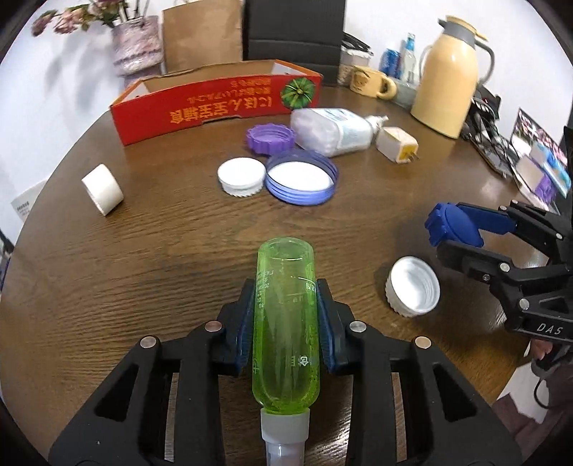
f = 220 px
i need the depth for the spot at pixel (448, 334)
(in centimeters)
11.2
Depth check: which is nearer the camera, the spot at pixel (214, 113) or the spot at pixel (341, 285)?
spot at pixel (341, 285)
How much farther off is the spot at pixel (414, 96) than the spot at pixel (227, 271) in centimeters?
29.1
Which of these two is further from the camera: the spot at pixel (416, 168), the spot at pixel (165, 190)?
spot at pixel (416, 168)
